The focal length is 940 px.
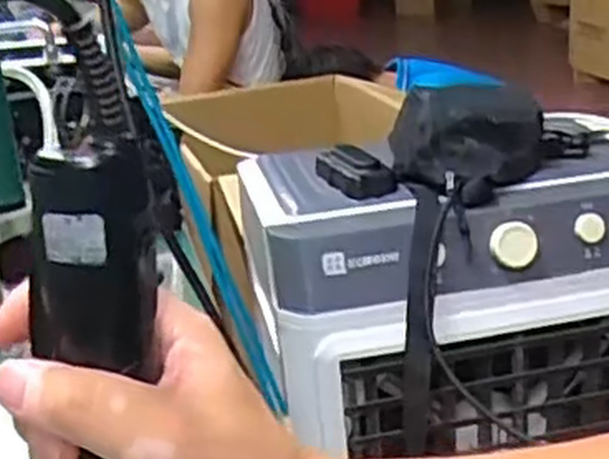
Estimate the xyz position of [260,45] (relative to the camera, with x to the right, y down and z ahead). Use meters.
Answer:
(-0.080, -0.339, 1.779)

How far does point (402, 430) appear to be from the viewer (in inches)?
32.81

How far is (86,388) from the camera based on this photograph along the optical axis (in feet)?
1.032

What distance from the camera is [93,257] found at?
12.54 inches

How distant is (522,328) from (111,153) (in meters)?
0.573

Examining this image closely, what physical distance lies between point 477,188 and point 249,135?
939 mm

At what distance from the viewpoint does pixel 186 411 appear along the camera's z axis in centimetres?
33.0

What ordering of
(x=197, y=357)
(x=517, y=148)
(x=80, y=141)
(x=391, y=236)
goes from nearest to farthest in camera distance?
(x=80, y=141), (x=197, y=357), (x=391, y=236), (x=517, y=148)

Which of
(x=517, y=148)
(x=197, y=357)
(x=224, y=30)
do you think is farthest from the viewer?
(x=224, y=30)

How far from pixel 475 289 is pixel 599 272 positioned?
117 millimetres

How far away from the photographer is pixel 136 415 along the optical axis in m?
0.315

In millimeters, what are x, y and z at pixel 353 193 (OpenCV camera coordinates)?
(44, -33, 853)

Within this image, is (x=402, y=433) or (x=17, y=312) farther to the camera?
(x=402, y=433)

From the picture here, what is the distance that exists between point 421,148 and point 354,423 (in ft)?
0.833

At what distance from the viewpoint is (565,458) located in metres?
0.394

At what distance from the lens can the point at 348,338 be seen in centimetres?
79.6

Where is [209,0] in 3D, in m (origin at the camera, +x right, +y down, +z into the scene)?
(-0.165, -0.399, 1.697)

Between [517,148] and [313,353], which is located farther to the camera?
[517,148]

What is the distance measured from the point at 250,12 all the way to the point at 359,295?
3.380 feet

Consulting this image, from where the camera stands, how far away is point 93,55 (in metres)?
0.303

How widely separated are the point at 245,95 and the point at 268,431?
1.351m

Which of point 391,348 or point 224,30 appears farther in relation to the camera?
point 224,30

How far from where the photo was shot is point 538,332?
82.6cm
